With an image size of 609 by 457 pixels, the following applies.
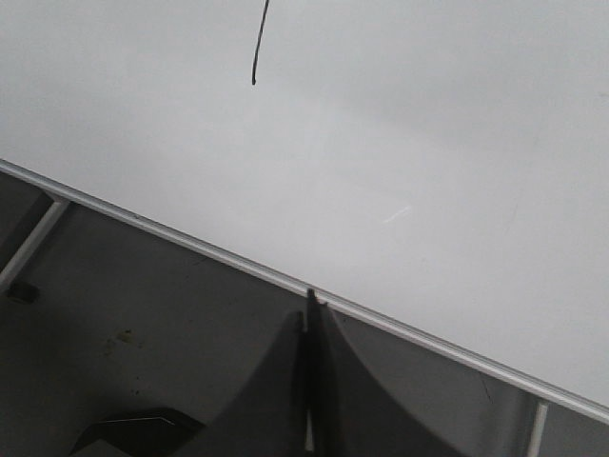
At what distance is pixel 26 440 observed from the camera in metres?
1.100

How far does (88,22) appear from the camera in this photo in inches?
16.94

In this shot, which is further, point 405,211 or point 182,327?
point 182,327

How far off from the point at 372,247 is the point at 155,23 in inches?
10.66

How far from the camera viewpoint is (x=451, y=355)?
43.7cm

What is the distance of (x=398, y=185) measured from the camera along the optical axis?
0.384m

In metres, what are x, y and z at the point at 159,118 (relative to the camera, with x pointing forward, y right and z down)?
(0.452, -0.136, -0.095)

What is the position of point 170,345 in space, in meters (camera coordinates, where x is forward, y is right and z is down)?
(1.185, -0.329, 0.320)

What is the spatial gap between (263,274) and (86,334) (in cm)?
91.9

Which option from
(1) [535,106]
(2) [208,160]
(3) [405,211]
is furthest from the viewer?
(2) [208,160]

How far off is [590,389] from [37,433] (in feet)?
3.846

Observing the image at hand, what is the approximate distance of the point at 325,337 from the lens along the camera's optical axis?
96 mm

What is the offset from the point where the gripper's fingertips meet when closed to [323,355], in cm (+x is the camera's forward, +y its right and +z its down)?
(-2.7, 0.1, -0.6)

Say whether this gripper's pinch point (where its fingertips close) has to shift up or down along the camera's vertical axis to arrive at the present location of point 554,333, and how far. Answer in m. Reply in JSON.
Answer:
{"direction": "down", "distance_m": 0.064}

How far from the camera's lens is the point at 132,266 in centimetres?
128.6

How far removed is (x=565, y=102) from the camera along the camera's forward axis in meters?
0.306

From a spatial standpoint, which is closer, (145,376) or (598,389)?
(598,389)

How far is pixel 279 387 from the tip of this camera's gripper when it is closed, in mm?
39

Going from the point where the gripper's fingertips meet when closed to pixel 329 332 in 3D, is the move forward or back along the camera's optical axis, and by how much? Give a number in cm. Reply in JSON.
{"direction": "back", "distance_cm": 1.8}

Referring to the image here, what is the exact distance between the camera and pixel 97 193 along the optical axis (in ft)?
1.759

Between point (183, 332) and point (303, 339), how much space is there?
46.11 inches

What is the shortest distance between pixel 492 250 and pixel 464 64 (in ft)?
0.490

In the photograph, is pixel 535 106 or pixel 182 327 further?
pixel 182 327

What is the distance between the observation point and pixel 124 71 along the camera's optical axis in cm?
44.1

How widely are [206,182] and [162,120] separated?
0.072 m

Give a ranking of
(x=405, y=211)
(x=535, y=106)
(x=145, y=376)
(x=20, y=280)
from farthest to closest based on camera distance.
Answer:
(x=20, y=280)
(x=145, y=376)
(x=405, y=211)
(x=535, y=106)

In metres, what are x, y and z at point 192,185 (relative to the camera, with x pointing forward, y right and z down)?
(0.475, -0.110, -0.033)
